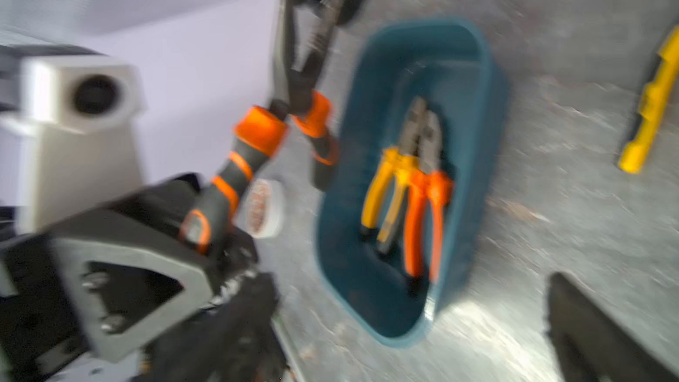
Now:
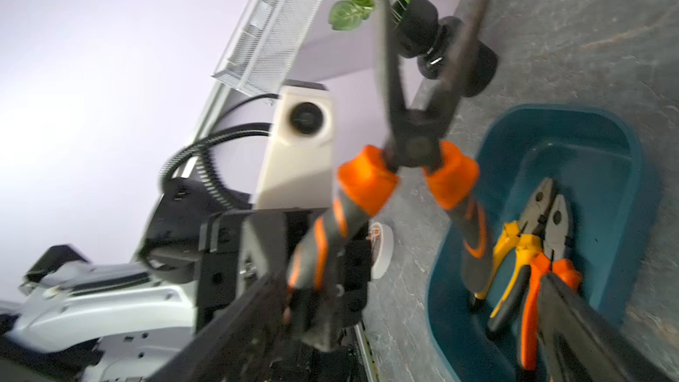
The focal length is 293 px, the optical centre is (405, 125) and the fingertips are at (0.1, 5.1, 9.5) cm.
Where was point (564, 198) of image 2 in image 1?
[435, 115]
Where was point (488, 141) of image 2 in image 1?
[362, 70]
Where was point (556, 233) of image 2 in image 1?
[430, 149]
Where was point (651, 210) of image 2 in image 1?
[501, 109]
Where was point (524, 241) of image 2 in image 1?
[403, 163]
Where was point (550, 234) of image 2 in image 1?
[425, 151]
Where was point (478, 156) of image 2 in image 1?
[353, 87]
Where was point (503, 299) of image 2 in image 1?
[389, 221]
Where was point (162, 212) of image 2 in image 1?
out of view
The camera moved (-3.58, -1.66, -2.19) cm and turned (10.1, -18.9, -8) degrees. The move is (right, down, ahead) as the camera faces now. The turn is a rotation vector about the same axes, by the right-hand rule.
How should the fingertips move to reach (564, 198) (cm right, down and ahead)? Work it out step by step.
Match in image 1: (435, 115)
Lens distortion: small
With the camera's turn undone = (435, 115) rotated by (-10.1, 18.9, 8) degrees = (538, 181)
Disparity in x = 538 - 564 = -26 px
Pixels from centre = 538 - 405 = 133 px
Depth = (focal length * move right - pixels from centre * move ahead) / disparity = (293 * (-3.58) - 133 * (-2.19)) / (-26) = (-1048.94 - (-291.27)) / (-26) = -757.67 / (-26) = 29.1 cm
Right of the camera ≈ 15.7 cm
Down from the camera ≈ 6.8 cm
From the fingertips = (right, down, depth) - fingertips = (15.7, 6.8, 29.1) - (0.1, 5.1, 9.5) = (15.6, 1.7, 19.6) cm
Between the fingers? no
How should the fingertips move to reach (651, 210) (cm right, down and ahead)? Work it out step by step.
Match in image 1: (501, 109)
Lens distortion: small
With the camera's turn undone = (501, 109) rotated by (-10.1, 18.9, 8) degrees = (626, 187)
Disparity in x = 626 - 651 = -25 px
Pixels from centre = 626 - 405 = 221 px
Depth = (focal length * move right - pixels from centre * move ahead) / disparity = (293 * (-3.58) - 221 * (-2.19)) / (-25) = (-1048.94 - (-483.99)) / (-25) = -564.95 / (-25) = 22.6 cm
Right of the camera ≈ 19.0 cm
Down from the camera ≈ 6.1 cm
From the fingertips = (right, down, depth) - fingertips = (19.0, 6.1, 22.6) - (0.1, 5.1, 9.5) = (18.9, 1.0, 13.1) cm
Between the fingers? no
